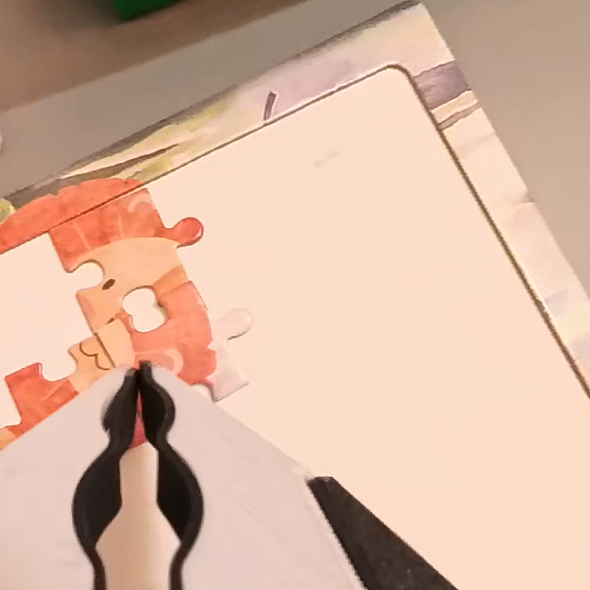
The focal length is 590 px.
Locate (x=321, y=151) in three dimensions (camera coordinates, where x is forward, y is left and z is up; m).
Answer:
(0.194, -0.005, 0.039)

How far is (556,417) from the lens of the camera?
18.4 centimetres

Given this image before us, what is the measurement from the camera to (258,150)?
19.0cm

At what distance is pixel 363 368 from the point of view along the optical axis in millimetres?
177

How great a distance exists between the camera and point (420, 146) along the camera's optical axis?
0.20m

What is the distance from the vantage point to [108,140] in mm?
181

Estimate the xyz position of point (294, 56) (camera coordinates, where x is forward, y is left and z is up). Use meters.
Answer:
(0.201, 0.004, 0.068)

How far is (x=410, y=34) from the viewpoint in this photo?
0.21m

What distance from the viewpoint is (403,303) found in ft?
0.61

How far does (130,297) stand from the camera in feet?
0.56

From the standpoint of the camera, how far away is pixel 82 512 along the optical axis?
80 millimetres
